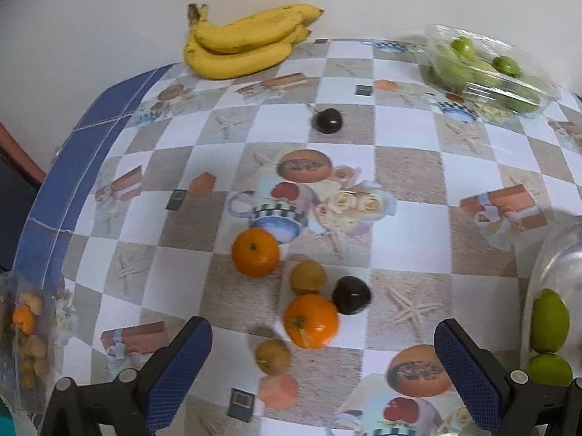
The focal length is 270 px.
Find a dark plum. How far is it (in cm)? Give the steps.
Location: (351, 295)
Edge pixels: (340, 278), (361, 311)
Span in the image = sqrt((361 - 340)^2 + (311 - 278)^2) = 39 px
Actual span: about 2.7 cm
Depth = focal length * actual span / span in the image = 270 * 2.7 / 39 = 18.7 cm
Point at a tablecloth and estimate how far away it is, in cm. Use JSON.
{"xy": [408, 178], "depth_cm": 22.8}
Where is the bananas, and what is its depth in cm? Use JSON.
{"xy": [247, 43], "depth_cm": 28.3}
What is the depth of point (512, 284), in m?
0.182
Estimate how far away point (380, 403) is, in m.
0.160
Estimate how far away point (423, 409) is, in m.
0.154
